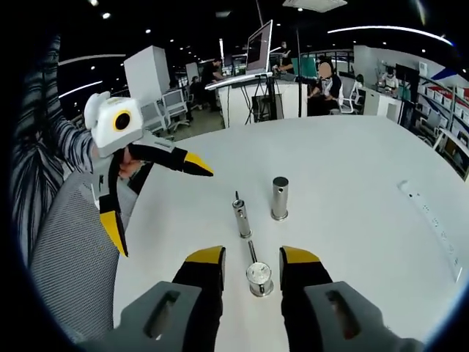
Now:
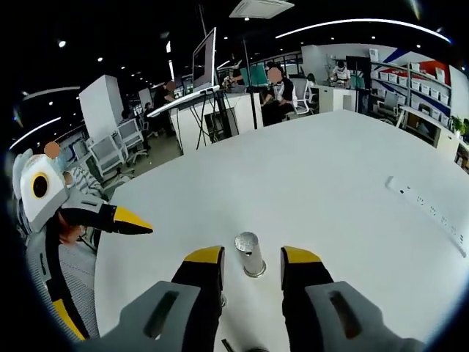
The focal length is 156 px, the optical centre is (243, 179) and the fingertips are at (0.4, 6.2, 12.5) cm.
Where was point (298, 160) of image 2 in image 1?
[330, 149]
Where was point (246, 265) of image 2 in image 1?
[274, 207]
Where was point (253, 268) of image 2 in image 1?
[279, 210]
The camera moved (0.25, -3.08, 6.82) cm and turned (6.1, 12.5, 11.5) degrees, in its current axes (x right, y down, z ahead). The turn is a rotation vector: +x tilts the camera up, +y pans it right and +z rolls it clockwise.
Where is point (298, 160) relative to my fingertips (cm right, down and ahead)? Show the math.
In image 1: (330, 149)
Lens distortion: too large to triangulate
Depth by eye ≈ 33.3 cm
Right of the camera ≈ 12.3 cm
Down from the camera ≈ -4.3 cm
Offset = (right, down, depth) − fingertips = (12.3, -4.3, 33.3) − (0.4, 6.2, 12.5) = (11.9, -10.5, 20.8) cm
Between the fingers? no
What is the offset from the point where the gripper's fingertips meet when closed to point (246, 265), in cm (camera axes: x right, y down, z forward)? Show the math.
In image 1: (274, 207)
Lens distortion: too large to triangulate
Depth by eye ≈ 13.7 cm
Right of the camera ≈ 0.3 cm
Down from the camera ≈ 8.6 cm
Offset = (right, down, depth) − fingertips = (0.3, 8.6, 13.7) − (0.4, 6.2, 12.5) = (-0.1, 2.4, 1.2) cm
Between the fingers? no
